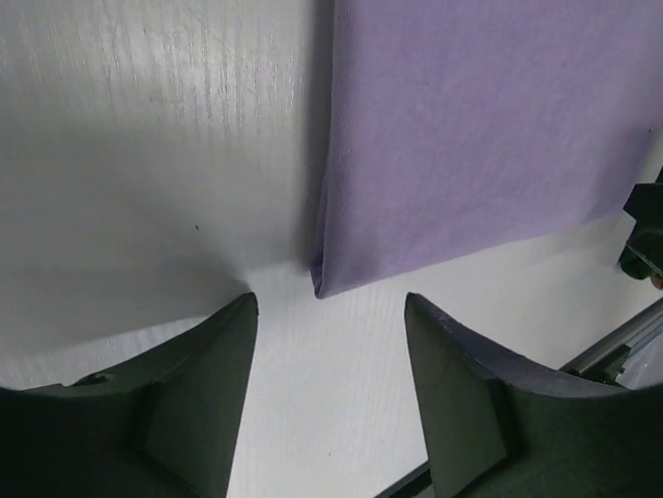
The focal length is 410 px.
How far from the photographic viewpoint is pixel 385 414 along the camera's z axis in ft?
0.791

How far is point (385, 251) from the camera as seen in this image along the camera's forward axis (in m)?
0.167

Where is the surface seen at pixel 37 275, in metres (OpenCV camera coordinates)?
(-0.073, 0.004, 0.101)

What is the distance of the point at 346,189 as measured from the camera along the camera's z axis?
14.3 cm

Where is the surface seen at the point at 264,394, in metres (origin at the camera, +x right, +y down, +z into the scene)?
(-0.026, 0.057, 0.171)

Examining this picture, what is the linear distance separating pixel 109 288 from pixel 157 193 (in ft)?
0.100

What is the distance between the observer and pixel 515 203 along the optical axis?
211 mm

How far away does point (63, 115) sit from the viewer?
0.089 meters

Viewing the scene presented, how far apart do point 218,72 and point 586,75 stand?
0.190 meters

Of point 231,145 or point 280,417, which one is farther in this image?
point 280,417

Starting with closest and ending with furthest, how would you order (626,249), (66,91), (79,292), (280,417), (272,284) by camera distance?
(66,91) → (79,292) → (272,284) → (280,417) → (626,249)

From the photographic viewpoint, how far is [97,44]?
0.087 meters

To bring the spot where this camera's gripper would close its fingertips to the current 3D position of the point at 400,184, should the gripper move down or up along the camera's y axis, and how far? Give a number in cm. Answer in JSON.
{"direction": "up", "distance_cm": 4.6}

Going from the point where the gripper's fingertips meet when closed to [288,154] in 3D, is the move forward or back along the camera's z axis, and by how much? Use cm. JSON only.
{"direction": "back", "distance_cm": 2.3}

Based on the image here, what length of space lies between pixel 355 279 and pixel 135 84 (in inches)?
4.05

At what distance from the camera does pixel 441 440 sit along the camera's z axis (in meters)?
0.098

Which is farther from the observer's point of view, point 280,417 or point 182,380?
point 280,417

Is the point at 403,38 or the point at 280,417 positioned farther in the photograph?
the point at 280,417

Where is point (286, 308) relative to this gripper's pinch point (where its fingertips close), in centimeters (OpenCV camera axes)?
(-1.4, 0.1, 0.6)

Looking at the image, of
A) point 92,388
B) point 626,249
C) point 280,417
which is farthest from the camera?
point 626,249

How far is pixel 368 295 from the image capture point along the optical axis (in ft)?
0.594

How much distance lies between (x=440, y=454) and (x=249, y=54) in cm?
11.4

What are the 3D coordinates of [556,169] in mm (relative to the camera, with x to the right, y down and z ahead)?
(128, -50, 220)

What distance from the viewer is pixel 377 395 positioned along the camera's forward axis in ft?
0.742

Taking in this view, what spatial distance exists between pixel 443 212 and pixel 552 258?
154mm

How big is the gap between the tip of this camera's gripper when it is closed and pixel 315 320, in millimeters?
20

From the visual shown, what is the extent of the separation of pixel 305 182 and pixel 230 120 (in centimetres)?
3.3
